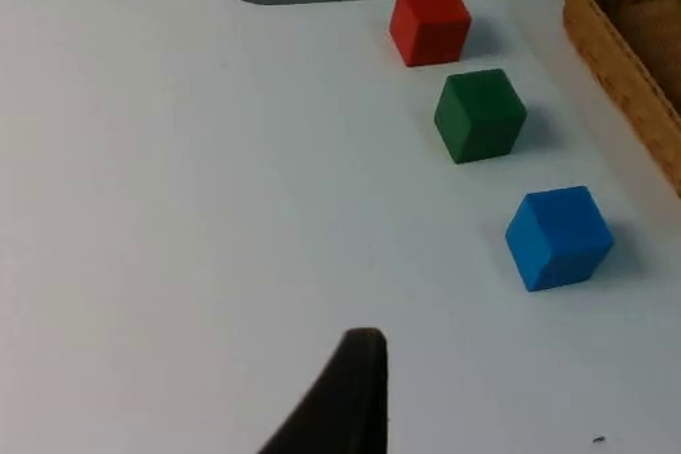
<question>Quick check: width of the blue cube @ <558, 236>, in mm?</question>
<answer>71</answer>
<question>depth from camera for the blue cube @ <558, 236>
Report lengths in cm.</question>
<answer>54.3</answer>
